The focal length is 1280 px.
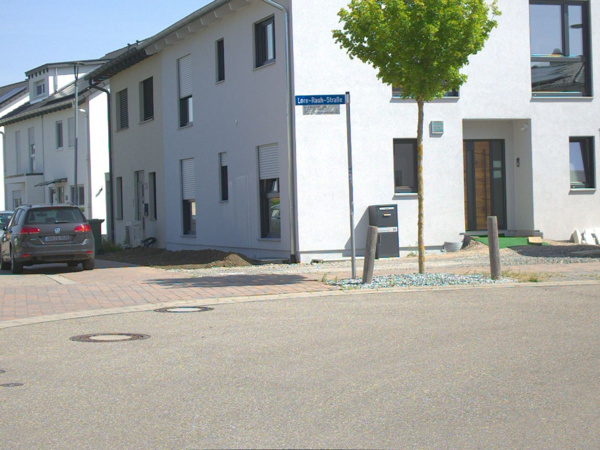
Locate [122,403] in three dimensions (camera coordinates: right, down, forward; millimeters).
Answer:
(-1305, 1300, 9412)

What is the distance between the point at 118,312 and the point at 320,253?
36.2 ft

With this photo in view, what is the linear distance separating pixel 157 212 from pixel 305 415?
31254 millimetres

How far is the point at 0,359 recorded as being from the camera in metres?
12.0

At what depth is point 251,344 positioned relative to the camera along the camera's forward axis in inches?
509

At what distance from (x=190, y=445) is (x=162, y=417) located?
0.95m

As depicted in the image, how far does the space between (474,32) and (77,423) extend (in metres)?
12.4

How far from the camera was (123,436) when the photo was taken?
322 inches

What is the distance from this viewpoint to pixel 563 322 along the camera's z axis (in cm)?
1466

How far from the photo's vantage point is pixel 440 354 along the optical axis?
12087 mm

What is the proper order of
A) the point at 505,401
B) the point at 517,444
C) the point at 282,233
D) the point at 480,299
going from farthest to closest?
the point at 282,233, the point at 480,299, the point at 505,401, the point at 517,444

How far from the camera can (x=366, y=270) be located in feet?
77.5

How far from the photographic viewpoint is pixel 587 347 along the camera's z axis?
12.5 metres

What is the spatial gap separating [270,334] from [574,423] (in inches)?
226

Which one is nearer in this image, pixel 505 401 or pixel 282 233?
pixel 505 401

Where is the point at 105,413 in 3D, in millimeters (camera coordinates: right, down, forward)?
(-1353, 1305, 8923)

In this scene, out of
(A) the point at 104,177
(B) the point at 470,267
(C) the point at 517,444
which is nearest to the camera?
(C) the point at 517,444

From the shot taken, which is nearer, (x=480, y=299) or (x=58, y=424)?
(x=58, y=424)

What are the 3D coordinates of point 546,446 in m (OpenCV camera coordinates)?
(1.51, 1.35, 7.91)

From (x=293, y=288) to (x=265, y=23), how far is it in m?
11.7

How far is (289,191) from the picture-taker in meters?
28.5

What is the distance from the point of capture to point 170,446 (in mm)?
7848
